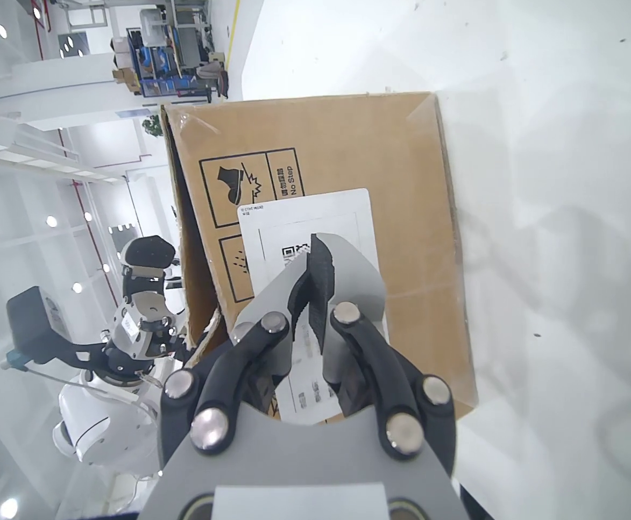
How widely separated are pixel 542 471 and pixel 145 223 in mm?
7702

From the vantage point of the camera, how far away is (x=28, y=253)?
164.31 inches

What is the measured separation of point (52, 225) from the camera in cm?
481.2

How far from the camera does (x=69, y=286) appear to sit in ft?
16.106

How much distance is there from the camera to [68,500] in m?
3.655

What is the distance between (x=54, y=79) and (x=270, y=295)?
21.244 feet

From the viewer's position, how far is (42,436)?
11.993 ft

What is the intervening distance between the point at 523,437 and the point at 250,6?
3142mm

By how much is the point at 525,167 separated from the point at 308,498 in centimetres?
15.0

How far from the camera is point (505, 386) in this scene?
15.9 cm

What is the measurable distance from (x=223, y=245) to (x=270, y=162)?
0.050 metres

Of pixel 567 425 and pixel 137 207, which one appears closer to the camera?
pixel 567 425

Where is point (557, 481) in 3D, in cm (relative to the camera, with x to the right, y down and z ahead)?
(14.3, 13.1, 13.7)

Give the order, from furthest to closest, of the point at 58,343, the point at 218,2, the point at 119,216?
the point at 119,216 → the point at 218,2 → the point at 58,343

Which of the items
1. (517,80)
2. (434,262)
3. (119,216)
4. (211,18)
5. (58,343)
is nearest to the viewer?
(517,80)

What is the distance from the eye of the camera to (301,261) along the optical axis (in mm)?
117

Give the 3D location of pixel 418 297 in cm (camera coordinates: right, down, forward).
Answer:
(6.6, 2.4, 16.8)

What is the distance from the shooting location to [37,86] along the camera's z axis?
3.700m

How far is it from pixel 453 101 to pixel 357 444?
0.568 ft

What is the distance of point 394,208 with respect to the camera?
0.157 meters

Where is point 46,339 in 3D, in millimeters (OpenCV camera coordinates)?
(-231, 68, 206)

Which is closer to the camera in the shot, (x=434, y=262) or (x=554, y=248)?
(x=554, y=248)

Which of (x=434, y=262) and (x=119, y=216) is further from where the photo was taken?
(x=119, y=216)
